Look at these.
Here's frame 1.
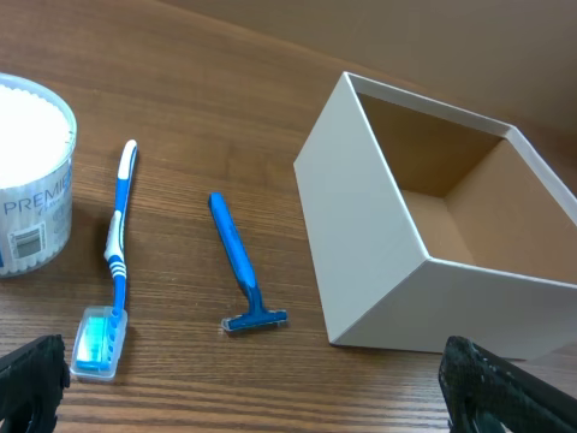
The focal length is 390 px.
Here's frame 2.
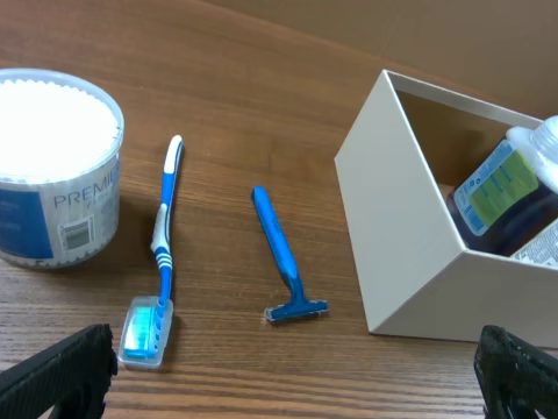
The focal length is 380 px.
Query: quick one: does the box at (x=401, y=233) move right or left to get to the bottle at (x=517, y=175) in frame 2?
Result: Right
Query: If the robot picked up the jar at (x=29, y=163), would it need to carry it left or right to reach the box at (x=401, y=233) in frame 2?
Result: Right
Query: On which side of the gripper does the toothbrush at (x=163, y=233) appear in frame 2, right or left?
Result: Left
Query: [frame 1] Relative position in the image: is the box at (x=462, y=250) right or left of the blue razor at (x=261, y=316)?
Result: Right
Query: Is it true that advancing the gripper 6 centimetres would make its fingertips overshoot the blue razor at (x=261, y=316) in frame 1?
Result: No
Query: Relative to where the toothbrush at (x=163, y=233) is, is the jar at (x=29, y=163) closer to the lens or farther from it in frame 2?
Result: Closer
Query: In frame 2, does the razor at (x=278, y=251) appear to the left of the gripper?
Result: Yes
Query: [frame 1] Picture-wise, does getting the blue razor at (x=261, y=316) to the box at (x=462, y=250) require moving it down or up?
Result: Up
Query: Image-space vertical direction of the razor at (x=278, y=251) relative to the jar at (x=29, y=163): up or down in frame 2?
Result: Down
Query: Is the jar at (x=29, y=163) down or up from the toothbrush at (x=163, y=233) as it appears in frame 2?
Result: Up
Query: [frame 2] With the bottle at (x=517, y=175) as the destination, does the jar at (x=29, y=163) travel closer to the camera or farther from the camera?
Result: Farther
